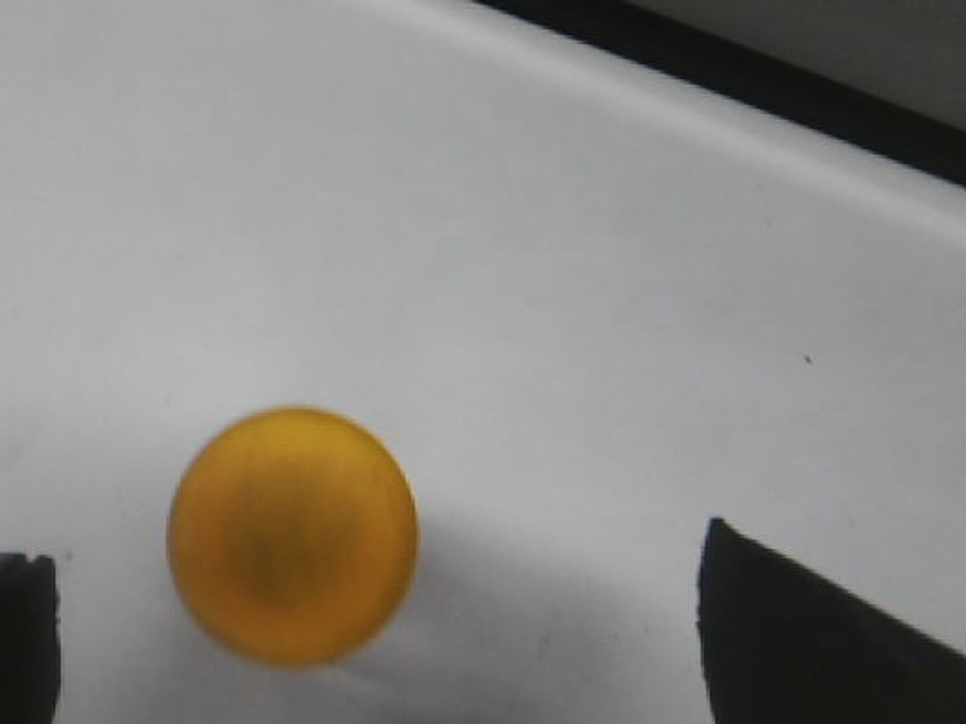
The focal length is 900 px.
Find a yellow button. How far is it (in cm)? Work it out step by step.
Location: (292, 525)
Edge pixels: (293, 408), (293, 664)
Size in the image = 664 - 408 = 256 px
Actual size ≈ 4.0 cm
Distance = focal length × actual size / size in the image = 900 × 4.0 / 256 = 14.1 cm
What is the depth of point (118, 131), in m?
0.235
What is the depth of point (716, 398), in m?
0.231
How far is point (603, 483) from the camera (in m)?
0.222
